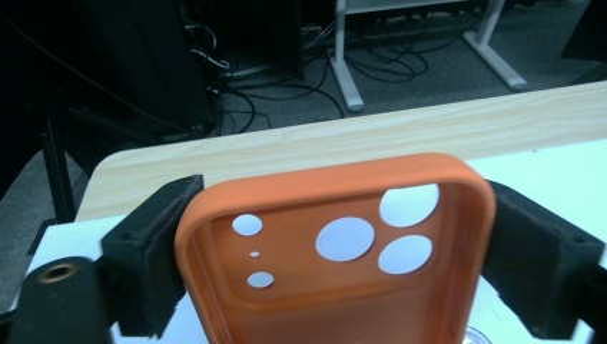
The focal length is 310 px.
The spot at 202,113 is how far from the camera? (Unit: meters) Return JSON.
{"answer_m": 1.231}

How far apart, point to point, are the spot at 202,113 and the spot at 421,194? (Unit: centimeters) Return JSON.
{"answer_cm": 113.3}

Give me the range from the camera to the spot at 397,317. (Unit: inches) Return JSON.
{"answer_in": 3.8}

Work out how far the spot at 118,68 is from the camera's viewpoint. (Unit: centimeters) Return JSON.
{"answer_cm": 100.9}

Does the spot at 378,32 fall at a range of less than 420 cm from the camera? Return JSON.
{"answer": true}

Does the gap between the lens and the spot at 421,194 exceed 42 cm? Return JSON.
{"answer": false}

